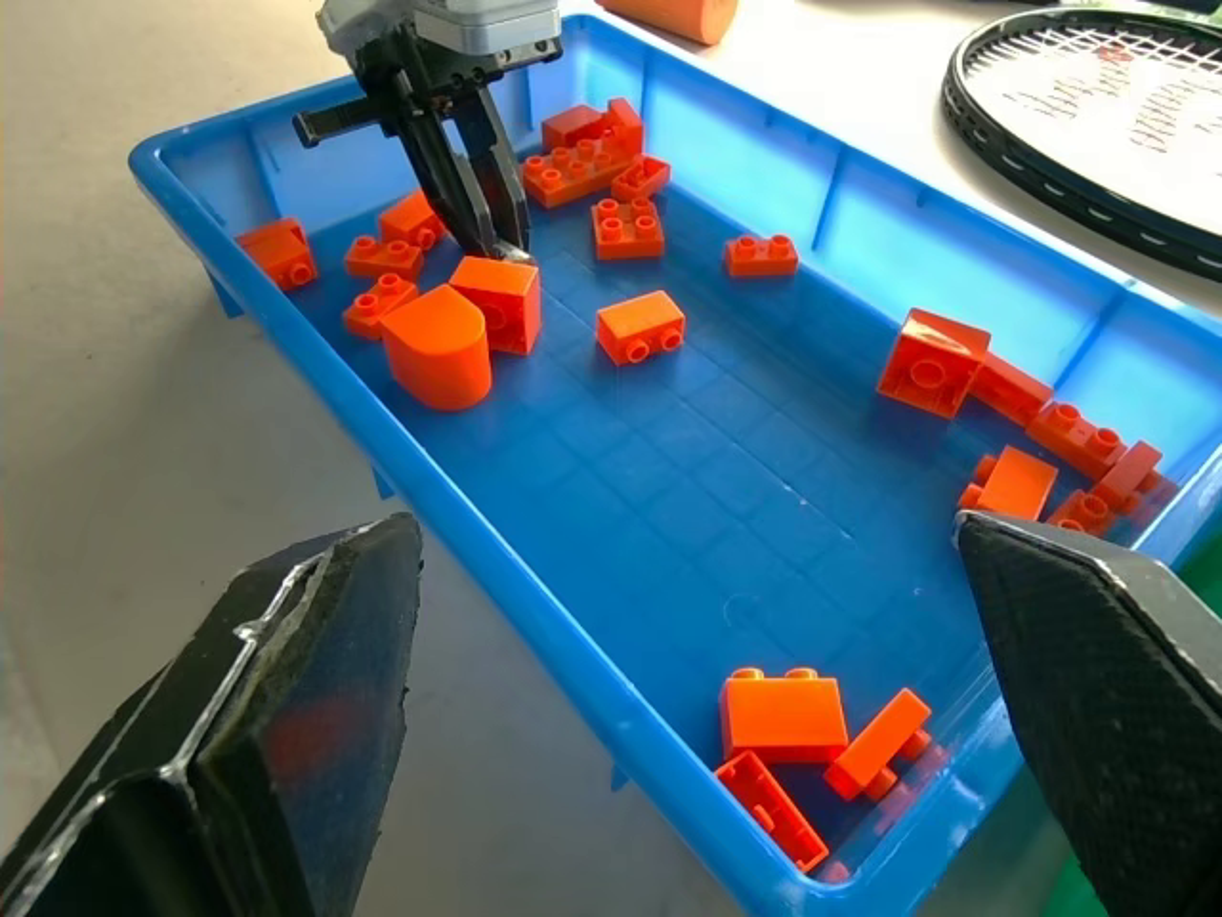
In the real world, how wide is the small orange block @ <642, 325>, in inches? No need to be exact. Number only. 1
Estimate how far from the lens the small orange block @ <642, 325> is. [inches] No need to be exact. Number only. 12
